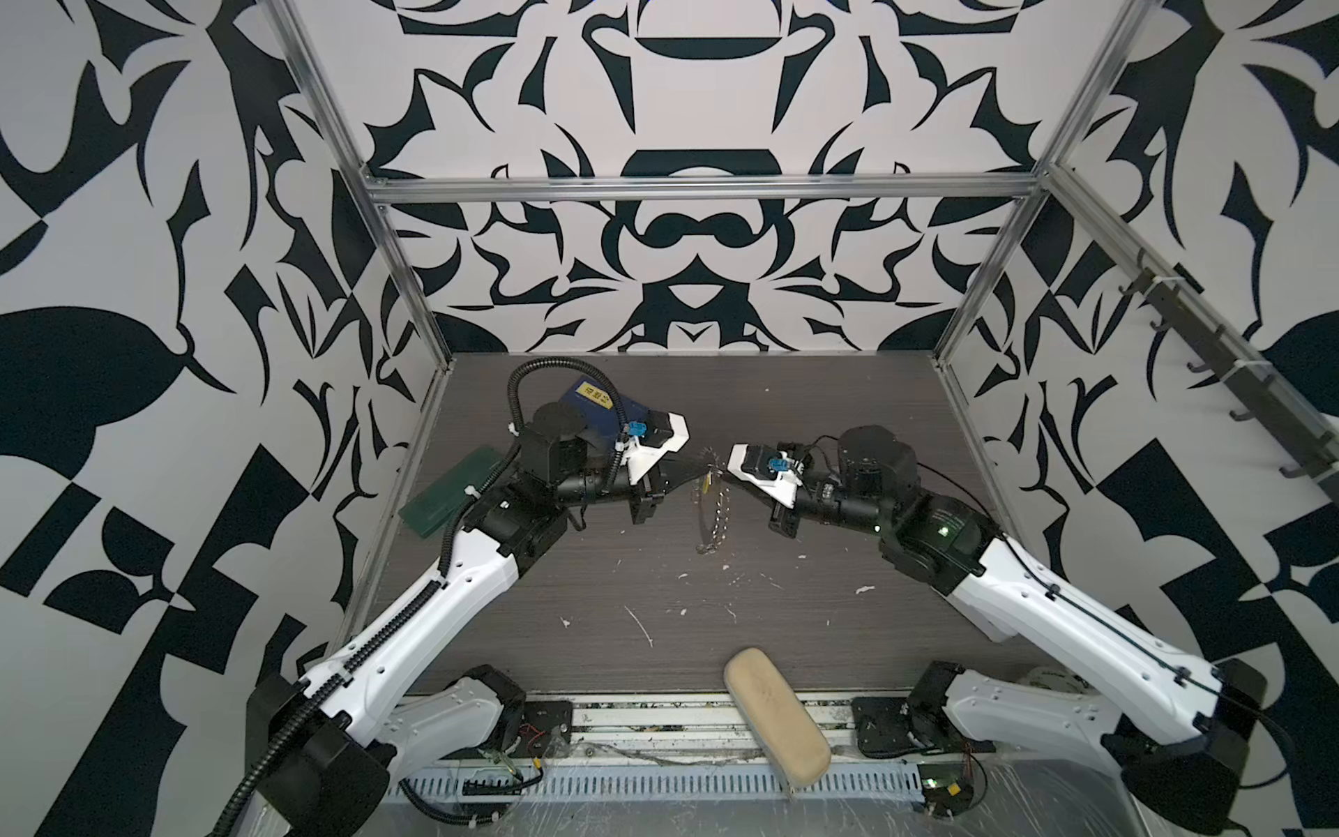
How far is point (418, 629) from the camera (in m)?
0.446
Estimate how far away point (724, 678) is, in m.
0.780
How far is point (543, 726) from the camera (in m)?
0.750
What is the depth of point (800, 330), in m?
1.235
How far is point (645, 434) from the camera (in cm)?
55.1
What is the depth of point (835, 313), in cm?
118.8
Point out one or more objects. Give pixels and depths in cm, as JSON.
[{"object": "beige glasses case", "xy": [800, 751], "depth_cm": 70.2}]
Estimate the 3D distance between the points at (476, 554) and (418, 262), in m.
0.803
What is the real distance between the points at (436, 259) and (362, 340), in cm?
22.8
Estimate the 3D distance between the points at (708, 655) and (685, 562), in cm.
15.6
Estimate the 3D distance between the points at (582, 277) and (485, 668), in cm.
74.5
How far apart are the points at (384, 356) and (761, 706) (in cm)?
91.7
